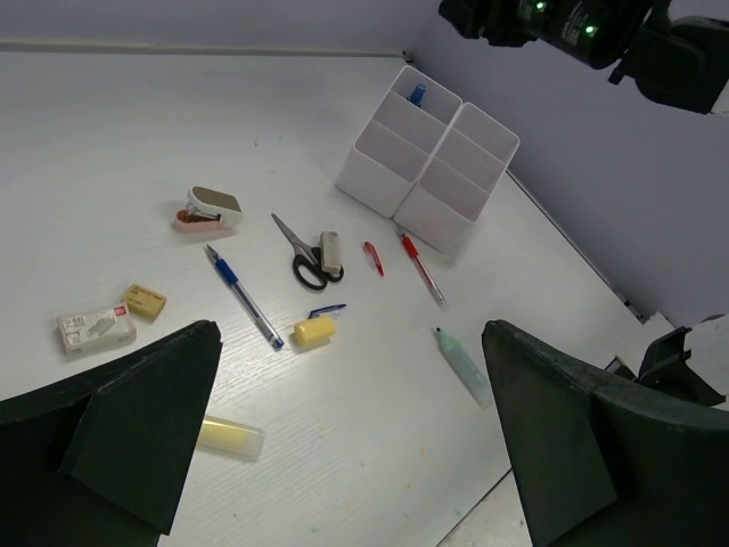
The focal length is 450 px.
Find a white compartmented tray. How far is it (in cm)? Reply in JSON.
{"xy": [426, 164], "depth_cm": 57.1}
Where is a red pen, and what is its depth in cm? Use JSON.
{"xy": [406, 239], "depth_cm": 59.9}
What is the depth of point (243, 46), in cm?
72.8
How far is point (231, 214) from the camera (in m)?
0.475
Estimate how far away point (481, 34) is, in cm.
44.0
